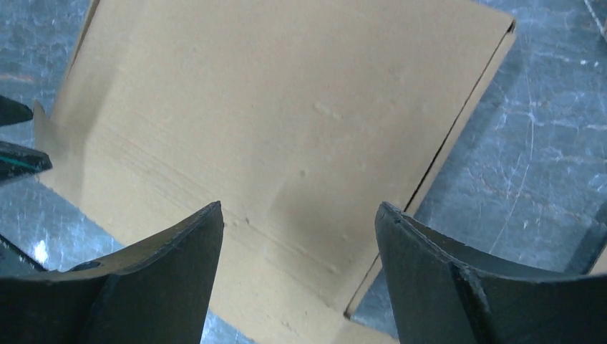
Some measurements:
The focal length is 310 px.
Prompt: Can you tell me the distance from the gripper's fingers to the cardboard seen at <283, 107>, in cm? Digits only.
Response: 6.7

